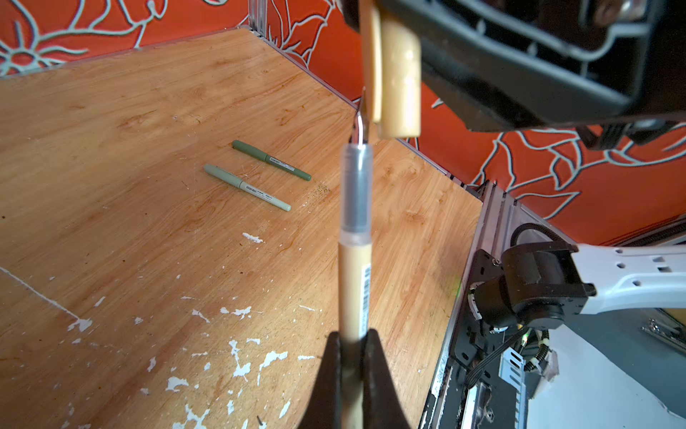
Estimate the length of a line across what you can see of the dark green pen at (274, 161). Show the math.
Real size ≈ 13.9 cm
Edges: (232, 142), (311, 177)
Apparent size = √((311 − 232)² + (177 − 142)²) = 86 px
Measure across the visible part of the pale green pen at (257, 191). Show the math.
Real size ≈ 14.0 cm
Edges: (204, 166), (290, 207)
Apparent size = √((290 − 204)² + (207 − 166)²) = 95 px
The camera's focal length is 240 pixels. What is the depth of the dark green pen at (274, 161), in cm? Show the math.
Depth = focal length × real size ÷ apparent size = 240 × 13.9 ÷ 86 = 38.8 cm
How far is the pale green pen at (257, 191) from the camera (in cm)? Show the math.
Depth = focal length × real size ÷ apparent size = 240 × 14.0 ÷ 95 = 35.4 cm
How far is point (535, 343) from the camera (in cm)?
37.7
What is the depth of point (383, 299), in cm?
34.5
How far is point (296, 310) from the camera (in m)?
0.302
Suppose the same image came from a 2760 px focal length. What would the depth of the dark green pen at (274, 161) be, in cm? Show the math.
Depth = focal length × real size ÷ apparent size = 2760 × 13.9 ÷ 86 = 446.1 cm
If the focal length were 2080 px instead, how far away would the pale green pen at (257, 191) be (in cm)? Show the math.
Depth = focal length × real size ÷ apparent size = 2080 × 14.0 ÷ 95 = 306.5 cm
